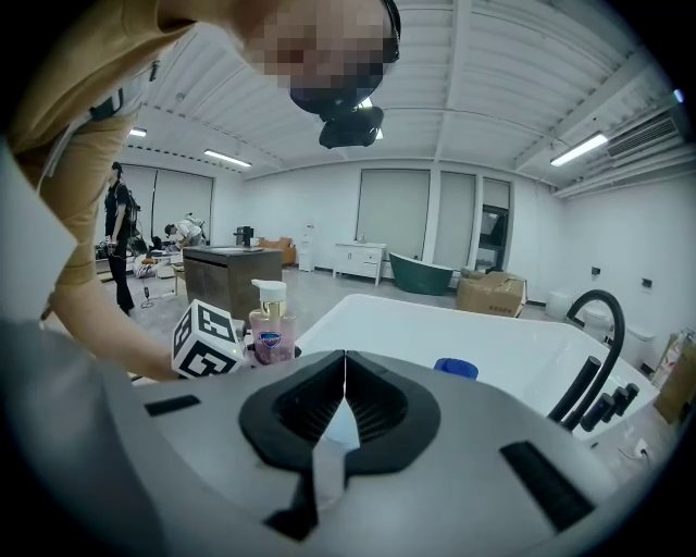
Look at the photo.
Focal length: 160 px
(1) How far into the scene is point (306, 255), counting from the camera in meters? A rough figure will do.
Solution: 3.9 m
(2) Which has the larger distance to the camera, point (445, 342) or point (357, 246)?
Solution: Point (357, 246)
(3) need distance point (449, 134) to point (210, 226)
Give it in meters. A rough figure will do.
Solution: 6.2 m
